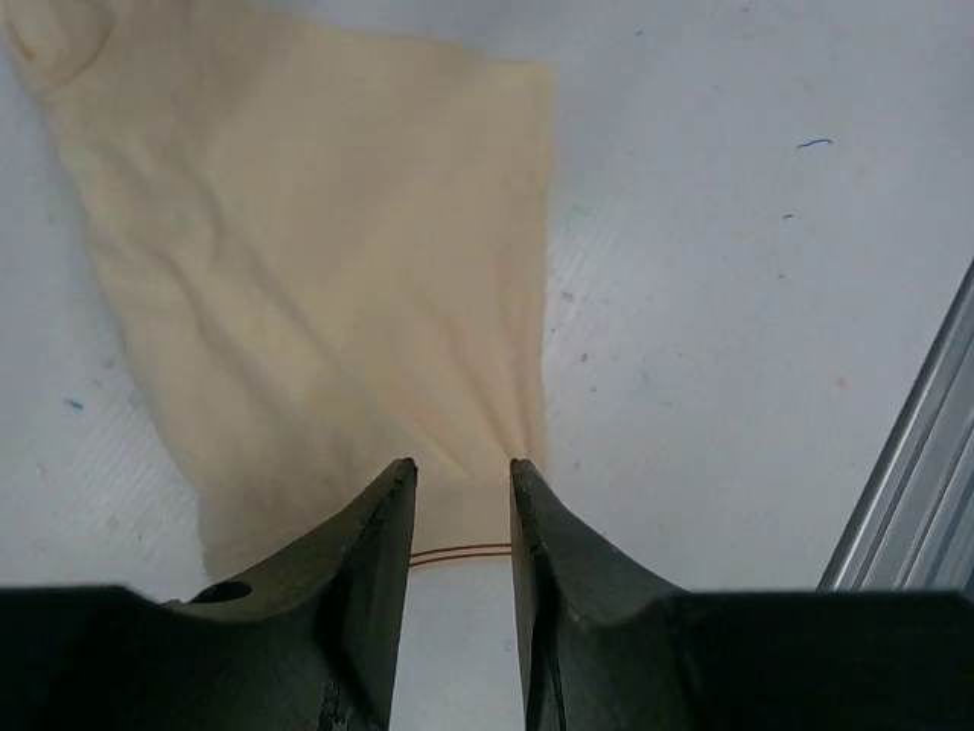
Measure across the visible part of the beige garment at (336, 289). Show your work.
Physical size ≈ 17.5 cm
Opposite edges: (105, 289), (542, 289)
Size in the image = 542 − 105 = 437 px
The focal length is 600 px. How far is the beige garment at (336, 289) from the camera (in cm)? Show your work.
Depth = focal length × physical size / size in the image = 600 × 17.5 / 437 = 24.0 cm
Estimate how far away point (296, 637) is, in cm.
5.6
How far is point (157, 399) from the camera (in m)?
0.225
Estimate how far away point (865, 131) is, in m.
0.334
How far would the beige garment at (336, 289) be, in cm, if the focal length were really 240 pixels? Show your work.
Depth = focal length × physical size / size in the image = 240 × 17.5 / 437 = 9.6 cm
